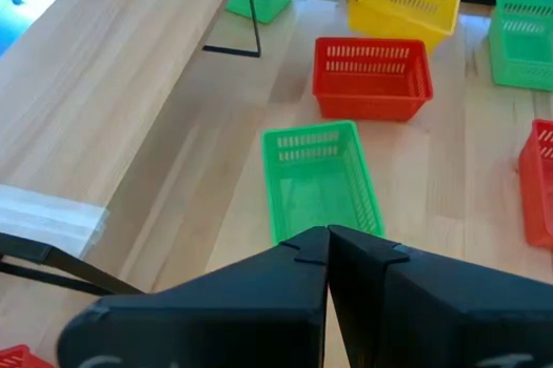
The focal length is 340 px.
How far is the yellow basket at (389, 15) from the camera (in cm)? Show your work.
Physical size ≈ 15.4 cm
Edges: (350, 23), (454, 23)
Apparent size = 454 - 350 = 104 px
Distance from the camera = focal length · physical size / apparent size = 340 · 15.4 / 104 = 50.3 cm
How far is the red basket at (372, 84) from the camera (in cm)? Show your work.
Physical size ≈ 11.8 cm
Edges: (371, 118), (374, 39)
Apparent size = √((374 - 371)² + (118 - 39)²) = 79 px
Distance from the camera = focal length · physical size / apparent size = 340 · 11.8 / 79 = 50.8 cm
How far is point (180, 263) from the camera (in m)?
0.395
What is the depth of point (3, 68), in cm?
34.2
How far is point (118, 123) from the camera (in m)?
0.310
